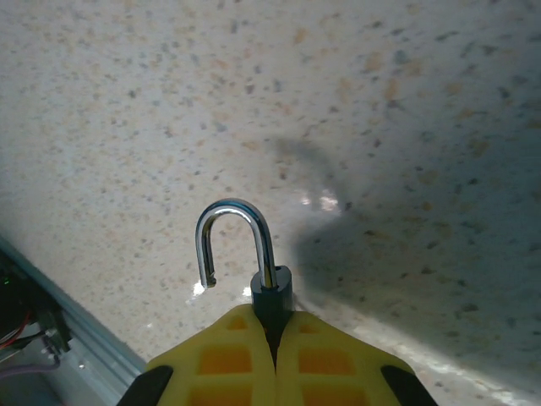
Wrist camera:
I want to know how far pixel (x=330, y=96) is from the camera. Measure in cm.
8.0 cm

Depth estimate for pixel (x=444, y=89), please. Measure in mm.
65 mm

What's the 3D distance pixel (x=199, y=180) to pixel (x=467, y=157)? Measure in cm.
8.8 cm

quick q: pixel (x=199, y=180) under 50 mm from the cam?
no

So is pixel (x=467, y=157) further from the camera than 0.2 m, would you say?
no

